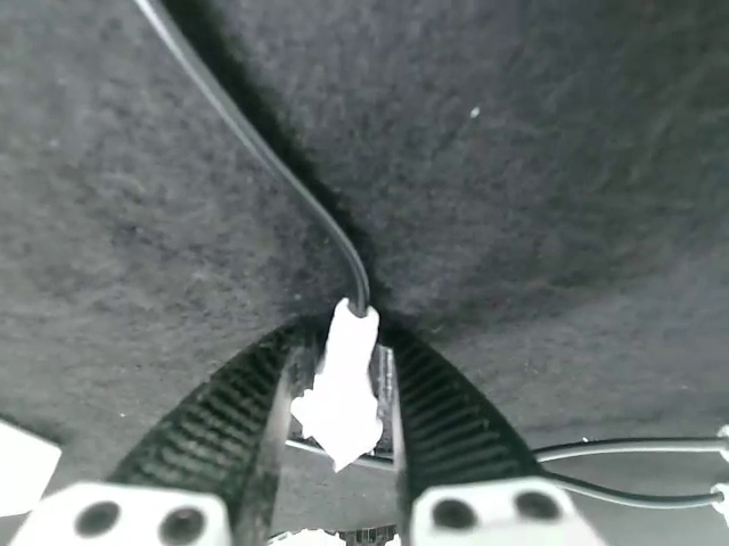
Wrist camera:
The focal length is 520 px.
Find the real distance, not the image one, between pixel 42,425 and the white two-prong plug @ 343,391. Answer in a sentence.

Taking depth into account, pixel 42,425 and the white two-prong plug @ 343,391 are 4.0 inches apart.

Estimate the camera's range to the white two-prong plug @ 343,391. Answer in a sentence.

From the viewpoint of this photo, the white two-prong plug @ 343,391 is 4.7 inches away.

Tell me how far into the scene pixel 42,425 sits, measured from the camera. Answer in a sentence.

The z-distance from the camera to pixel 42,425 is 6.2 inches.

